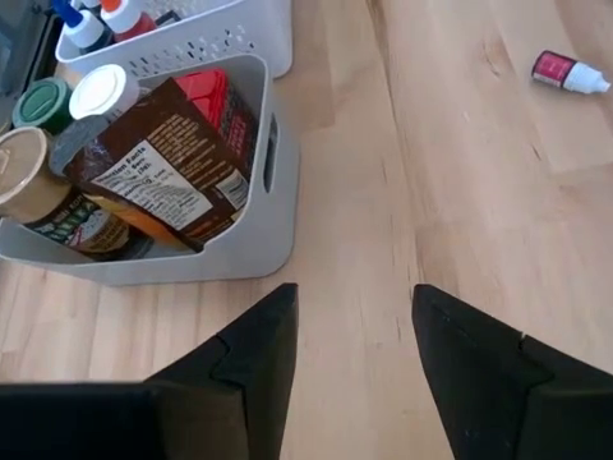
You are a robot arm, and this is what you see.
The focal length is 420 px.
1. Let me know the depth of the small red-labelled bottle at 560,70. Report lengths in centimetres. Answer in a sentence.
The depth of the small red-labelled bottle at 560,70 is 27.9 centimetres.
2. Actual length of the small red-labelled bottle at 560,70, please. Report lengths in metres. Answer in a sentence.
The real-world length of the small red-labelled bottle at 560,70 comes to approximately 0.049 metres.
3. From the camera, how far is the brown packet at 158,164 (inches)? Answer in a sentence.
The brown packet at 158,164 is at a depth of 9.5 inches.
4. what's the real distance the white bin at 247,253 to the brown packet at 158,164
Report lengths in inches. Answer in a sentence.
The real-world distance between the white bin at 247,253 and the brown packet at 158,164 is approximately 2.9 inches.
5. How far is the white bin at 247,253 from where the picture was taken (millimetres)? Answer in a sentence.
The depth of the white bin at 247,253 is 254 millimetres.
